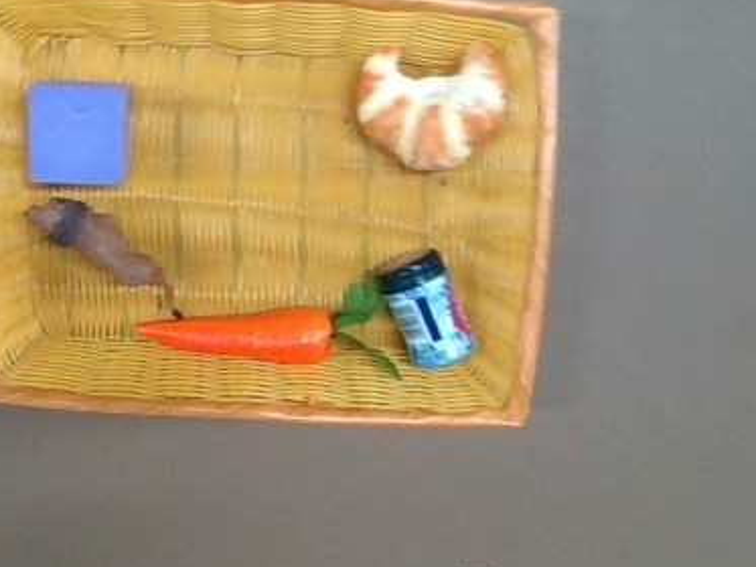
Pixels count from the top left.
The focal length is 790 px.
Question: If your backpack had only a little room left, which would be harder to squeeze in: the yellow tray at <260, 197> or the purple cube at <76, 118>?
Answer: The yellow tray

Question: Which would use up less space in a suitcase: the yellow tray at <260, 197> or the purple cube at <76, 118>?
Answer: The purple cube

